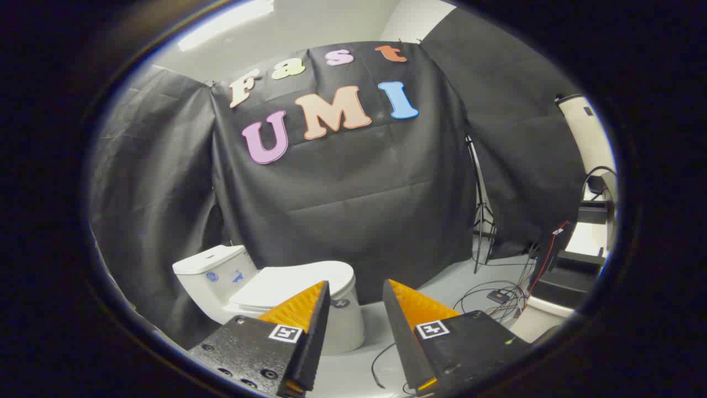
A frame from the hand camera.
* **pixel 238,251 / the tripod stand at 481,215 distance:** 134.5 cm
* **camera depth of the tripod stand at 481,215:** 92.0 cm
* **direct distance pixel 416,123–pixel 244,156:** 92.5 cm
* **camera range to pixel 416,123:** 79.8 cm
